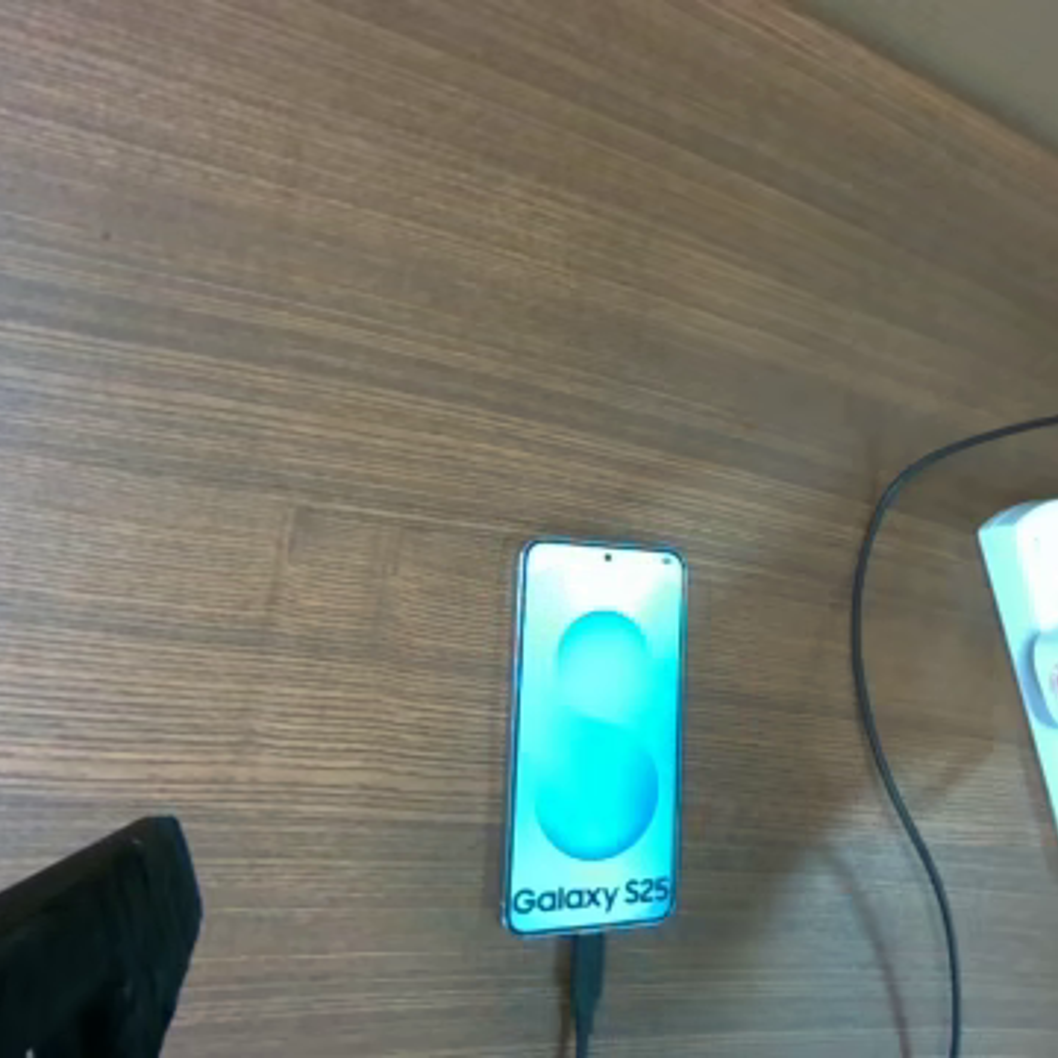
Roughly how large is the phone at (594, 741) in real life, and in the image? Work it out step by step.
Physical size ≈ 14.5 cm
Endpoints: (588, 929), (601, 544)
Apparent size = √((601 − 588)² + (929 − 544)²) = 385 px
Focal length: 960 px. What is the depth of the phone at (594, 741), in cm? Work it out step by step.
Distance = focal length × physical size ÷ apparent size = 960 × 14.5 ÷ 385 = 36.2 cm
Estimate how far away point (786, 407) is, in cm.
43.6
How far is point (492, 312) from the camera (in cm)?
37.2
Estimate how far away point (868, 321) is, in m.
0.464
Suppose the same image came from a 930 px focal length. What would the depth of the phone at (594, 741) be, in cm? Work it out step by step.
Distance = focal length × physical size ÷ apparent size = 930 × 14.5 ÷ 385 = 35.0 cm
